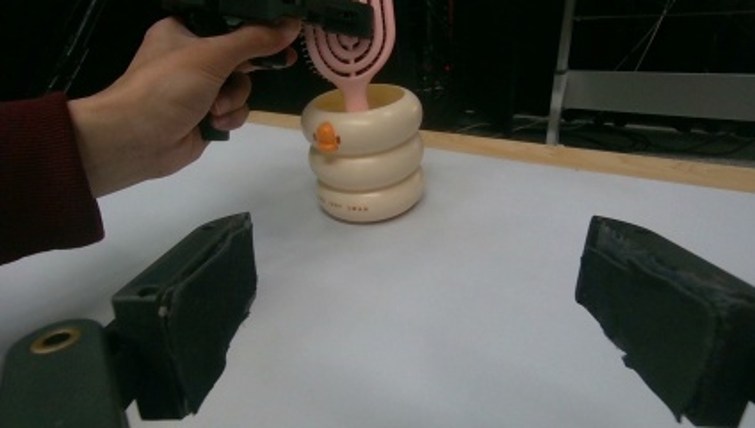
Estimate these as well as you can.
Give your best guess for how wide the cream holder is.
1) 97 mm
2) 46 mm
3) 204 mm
1) 97 mm
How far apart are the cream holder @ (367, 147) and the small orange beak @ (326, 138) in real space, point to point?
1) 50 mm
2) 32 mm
2) 32 mm
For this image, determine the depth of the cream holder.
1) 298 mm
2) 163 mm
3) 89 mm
1) 298 mm
